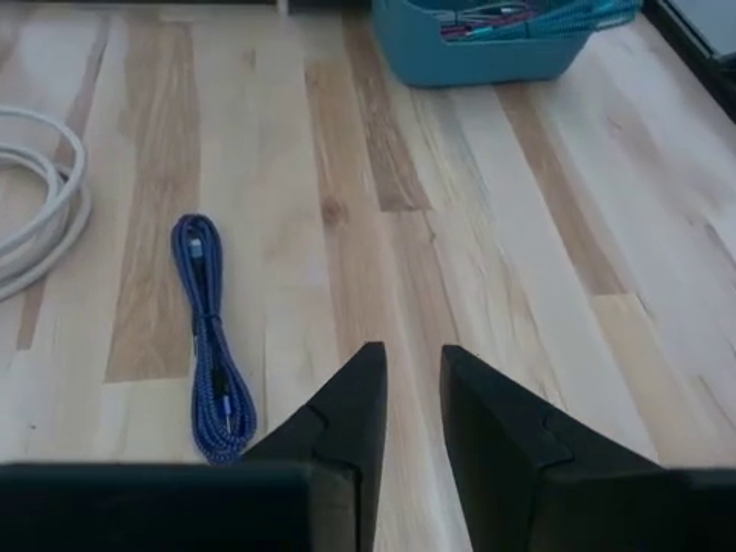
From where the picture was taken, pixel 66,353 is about 0.28 m away.
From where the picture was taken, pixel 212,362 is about 0.28 m away.
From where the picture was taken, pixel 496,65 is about 0.44 m away.
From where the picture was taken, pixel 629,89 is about 0.48 m away.
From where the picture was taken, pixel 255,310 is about 0.31 m away.
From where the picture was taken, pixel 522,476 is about 0.06 m away.
